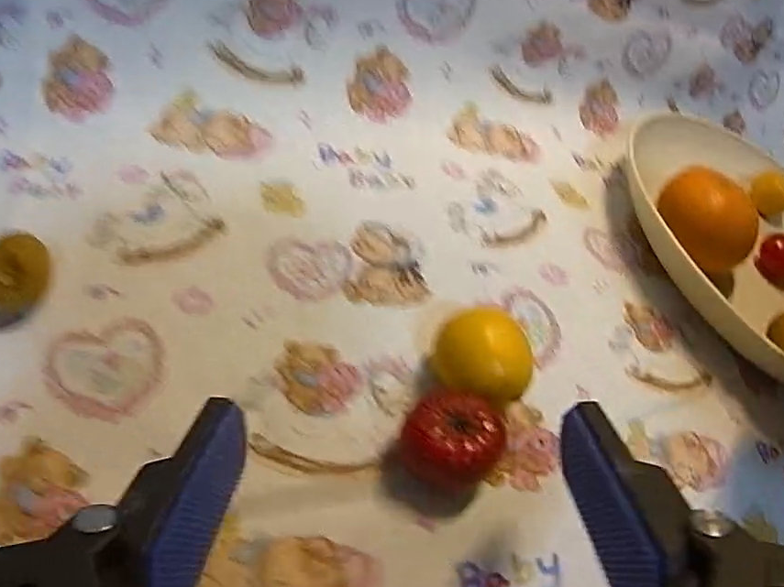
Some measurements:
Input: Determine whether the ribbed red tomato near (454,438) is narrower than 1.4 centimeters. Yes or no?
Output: No
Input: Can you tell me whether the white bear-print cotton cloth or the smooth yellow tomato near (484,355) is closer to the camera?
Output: The smooth yellow tomato
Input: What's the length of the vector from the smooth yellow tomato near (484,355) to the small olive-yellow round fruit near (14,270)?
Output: 13.3 centimeters
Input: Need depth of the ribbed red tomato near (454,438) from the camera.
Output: 13.2 centimeters
